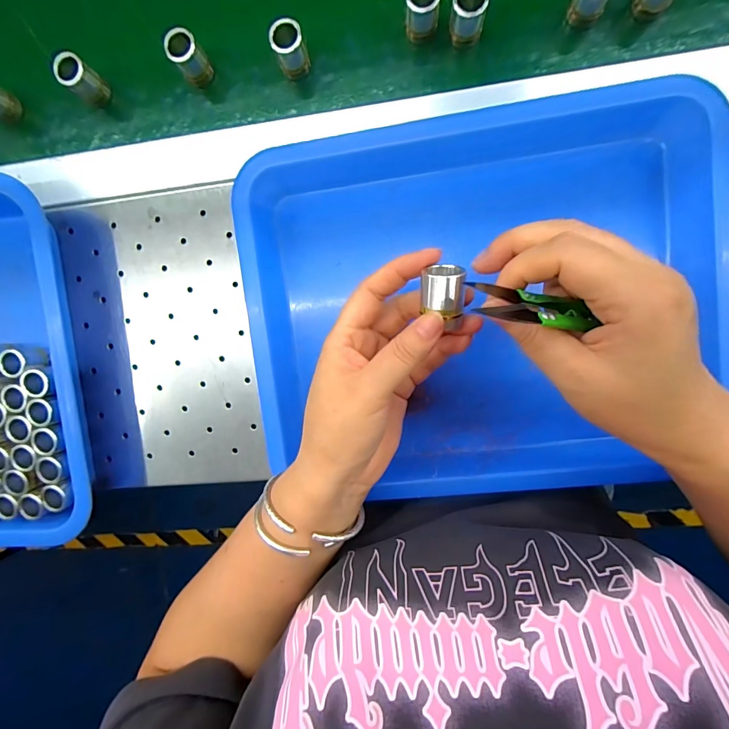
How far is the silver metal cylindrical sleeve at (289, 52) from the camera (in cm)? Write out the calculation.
Edge pixels: (280, 18), (298, 79)
Actual size ≈ 4.7 cm
Apparent size = √((298 − 280)² + (79 − 18)²) = 64 px
Focal length ≈ 380 px
Depth = focal length × actual size ÷ apparent size = 380 × 4.7 ÷ 64 = 27.9 cm
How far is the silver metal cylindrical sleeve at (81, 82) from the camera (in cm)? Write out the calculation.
Edge pixels: (54, 57), (106, 105)
Actual size ≈ 5.6 cm
Apparent size = √((106 − 54)² + (105 − 57)²) = 71 px
Depth = focal length × actual size ÷ apparent size = 380 × 5.6 ÷ 71 = 30.0 cm
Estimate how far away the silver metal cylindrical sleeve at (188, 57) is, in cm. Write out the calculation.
Edge pixels: (169, 29), (206, 86)
Actual size ≈ 5.1 cm
Apparent size = √((206 − 169)² + (86 − 29)²) = 68 px
Depth = focal length × actual size ÷ apparent size = 380 × 5.1 ÷ 68 = 28.5 cm
